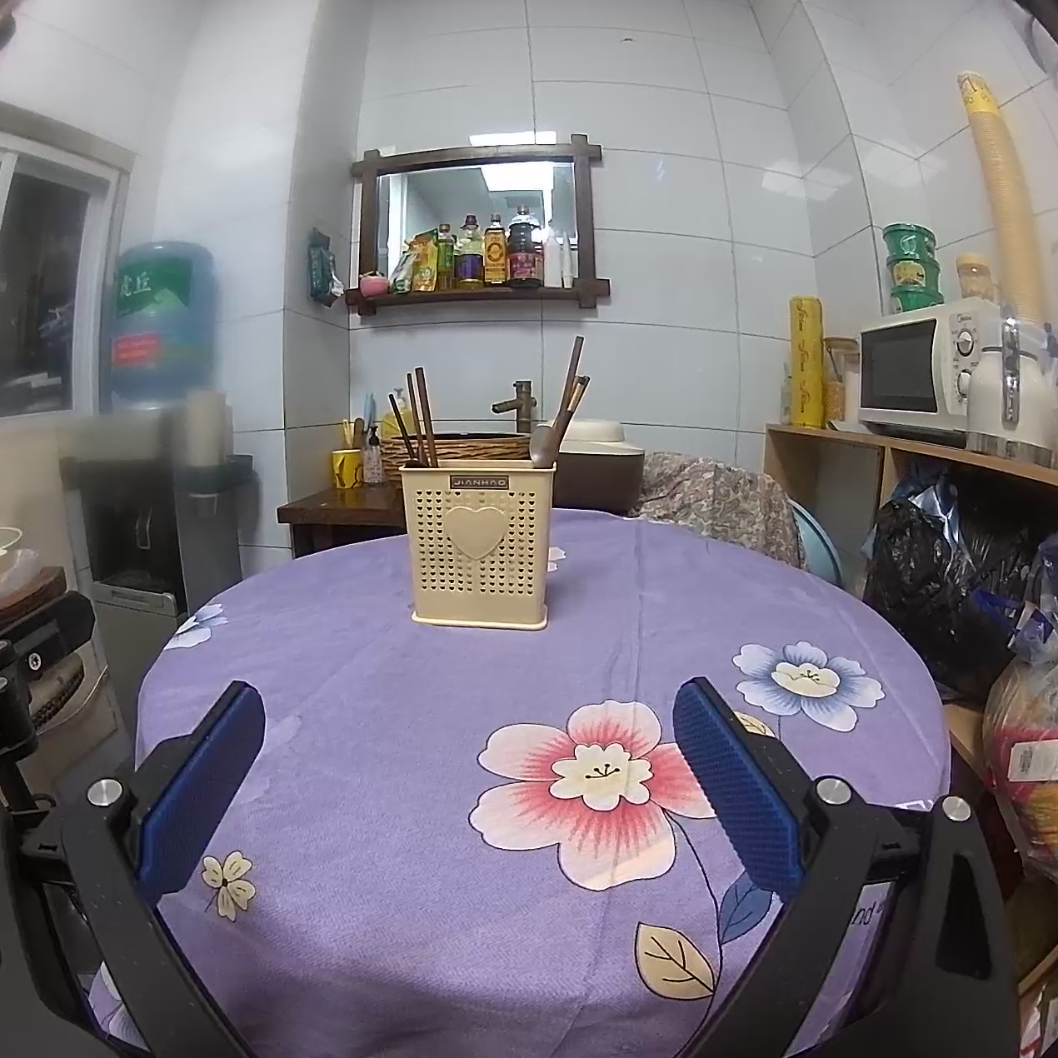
Prompt: How far is the cream perforated utensil holder at <478, 516> from me, looking through this camera? Answer in a sentence.
Response: The distance between the lens and the cream perforated utensil holder at <478, 516> is 0.460 meters.

Prompt: Find the true width of the cream perforated utensil holder at <478, 516>. Answer in a sentence.
Response: The cream perforated utensil holder at <478, 516> has a width of 0.129 meters.

